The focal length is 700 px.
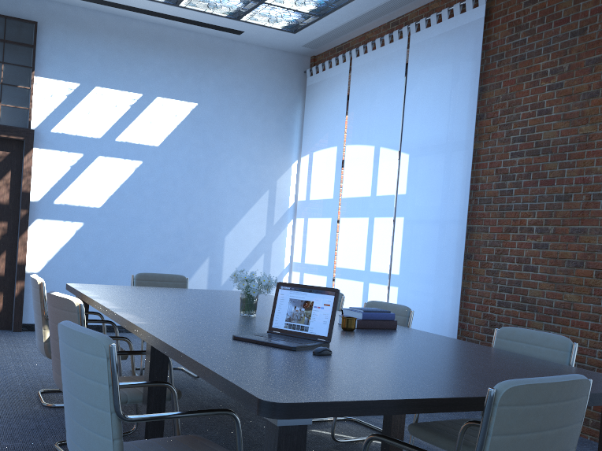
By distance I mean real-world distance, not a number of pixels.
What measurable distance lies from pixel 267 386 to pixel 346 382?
330 mm

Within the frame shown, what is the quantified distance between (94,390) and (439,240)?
4969 millimetres

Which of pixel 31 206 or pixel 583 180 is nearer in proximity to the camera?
pixel 583 180

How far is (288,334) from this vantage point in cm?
345

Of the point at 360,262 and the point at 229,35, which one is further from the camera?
the point at 229,35

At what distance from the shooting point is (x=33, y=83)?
334 inches

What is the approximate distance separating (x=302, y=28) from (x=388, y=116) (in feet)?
5.99

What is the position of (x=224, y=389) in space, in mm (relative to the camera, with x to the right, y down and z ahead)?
(-261, 557, 2345)

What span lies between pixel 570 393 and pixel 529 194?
396 cm

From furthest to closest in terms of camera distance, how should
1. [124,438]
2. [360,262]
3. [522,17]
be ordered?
[360,262] > [522,17] > [124,438]

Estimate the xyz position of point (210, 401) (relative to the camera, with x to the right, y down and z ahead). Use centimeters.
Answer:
(-72, 140, 549)

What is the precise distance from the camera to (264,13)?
8.50 metres

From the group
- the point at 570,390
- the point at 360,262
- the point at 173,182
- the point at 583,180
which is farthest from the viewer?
the point at 173,182

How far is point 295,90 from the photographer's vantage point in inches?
395

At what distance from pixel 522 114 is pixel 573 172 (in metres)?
0.83

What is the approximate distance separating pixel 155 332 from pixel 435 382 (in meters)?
1.44

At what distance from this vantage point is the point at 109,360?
2.37m

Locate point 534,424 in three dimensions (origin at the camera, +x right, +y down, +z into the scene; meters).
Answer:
(0.73, 0.63, 2.15)

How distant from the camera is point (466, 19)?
22.5ft

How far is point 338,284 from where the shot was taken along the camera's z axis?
8675 mm

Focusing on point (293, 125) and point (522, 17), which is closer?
point (522, 17)

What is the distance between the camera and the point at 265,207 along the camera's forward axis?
985 centimetres

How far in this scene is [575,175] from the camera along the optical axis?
18.2ft
